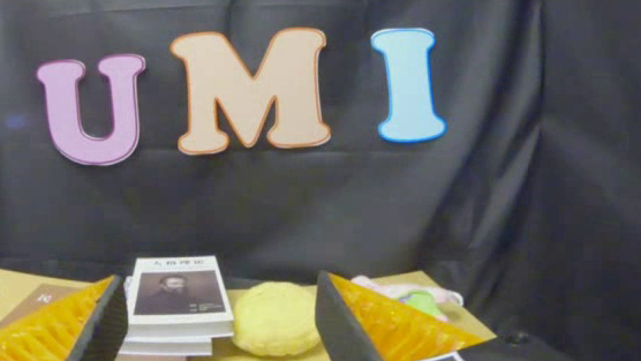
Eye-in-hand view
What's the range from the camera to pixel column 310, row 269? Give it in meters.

0.962 m

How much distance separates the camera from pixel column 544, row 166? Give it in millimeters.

984 mm

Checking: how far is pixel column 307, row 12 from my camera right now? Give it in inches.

33.8 in

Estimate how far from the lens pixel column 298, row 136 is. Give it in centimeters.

90.7 cm

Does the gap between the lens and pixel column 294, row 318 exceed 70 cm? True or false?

False

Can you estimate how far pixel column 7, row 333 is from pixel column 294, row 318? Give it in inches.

21.3 in

